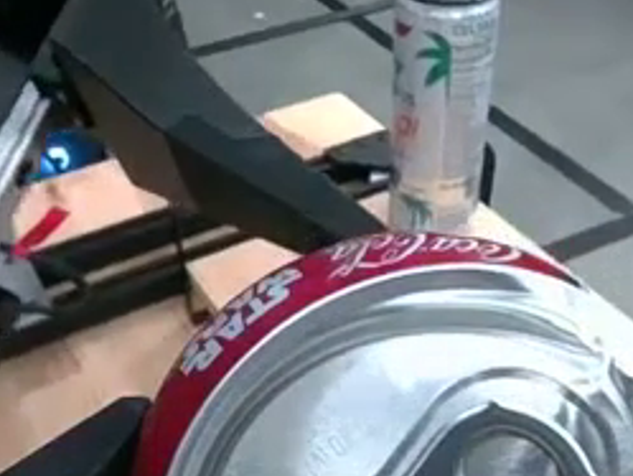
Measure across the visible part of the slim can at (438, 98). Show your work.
Actual span ≈ 5.3 cm
Edges: (395, 98), (489, 100)
Span in the image = √((489 - 395)² + (100 - 98)²) = 94 px
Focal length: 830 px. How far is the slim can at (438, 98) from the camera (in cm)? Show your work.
Distance = focal length × actual span / span in the image = 830 × 5.3 / 94 = 46.8 cm
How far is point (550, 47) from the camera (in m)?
2.73
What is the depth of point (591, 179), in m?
2.14
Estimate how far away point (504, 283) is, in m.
0.08
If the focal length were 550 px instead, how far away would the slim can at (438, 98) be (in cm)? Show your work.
Distance = focal length × actual span / span in the image = 550 × 5.3 / 94 = 31.0 cm
